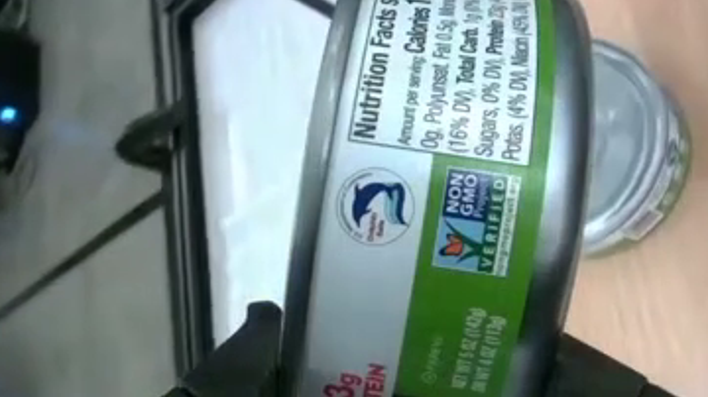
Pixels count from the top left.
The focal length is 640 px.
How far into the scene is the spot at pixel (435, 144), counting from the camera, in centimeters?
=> roughly 7.9 centimeters
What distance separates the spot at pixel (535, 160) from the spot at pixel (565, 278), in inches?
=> roughly 0.6 inches
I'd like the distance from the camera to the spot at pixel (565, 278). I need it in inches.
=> roughly 3.1 inches
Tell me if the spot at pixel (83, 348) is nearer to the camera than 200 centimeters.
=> no
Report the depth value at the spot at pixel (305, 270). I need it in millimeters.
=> roughly 80 millimeters
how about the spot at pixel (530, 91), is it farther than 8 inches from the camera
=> no
